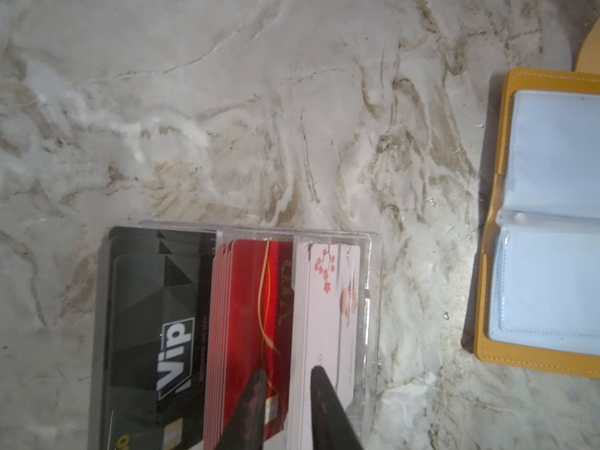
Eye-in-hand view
Check: point [493, 378] nearer than 10 cm to camera? Yes or no?

no

So how far is point [104, 257] from point [72, 308]? Tell me briefly.

~12.3 cm

what depth is point [136, 72] at
Tell me briefly.

Estimated at 17.4 cm.

